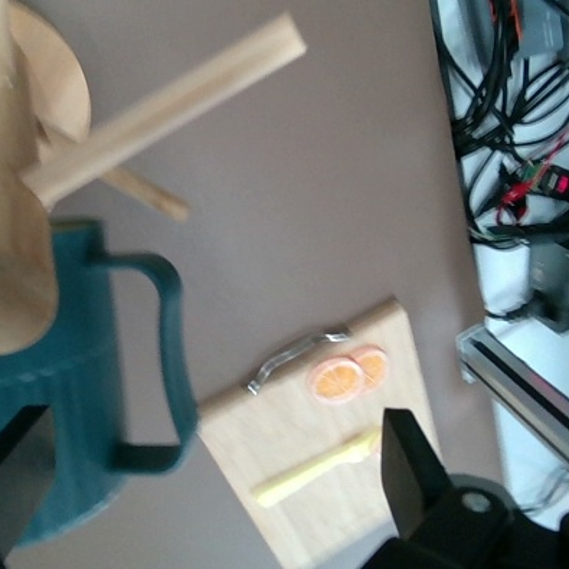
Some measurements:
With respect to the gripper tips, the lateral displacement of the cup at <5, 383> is 6 centimeters left.
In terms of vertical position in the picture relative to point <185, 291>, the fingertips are further down.
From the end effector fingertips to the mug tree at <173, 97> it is 10 centimeters.
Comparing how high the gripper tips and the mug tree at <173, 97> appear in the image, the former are lower.
